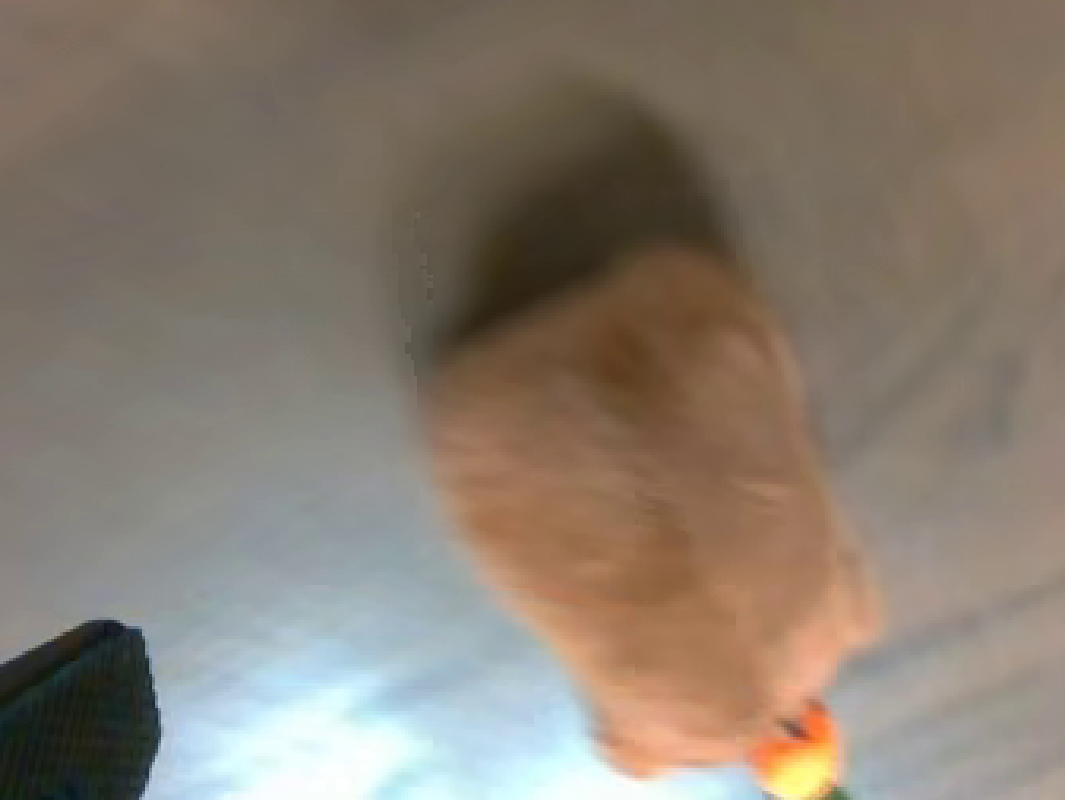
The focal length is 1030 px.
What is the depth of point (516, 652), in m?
0.261
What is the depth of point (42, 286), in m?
0.232
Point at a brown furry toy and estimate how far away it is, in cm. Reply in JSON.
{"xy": [624, 450], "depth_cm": 18.1}
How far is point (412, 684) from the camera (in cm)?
25.7
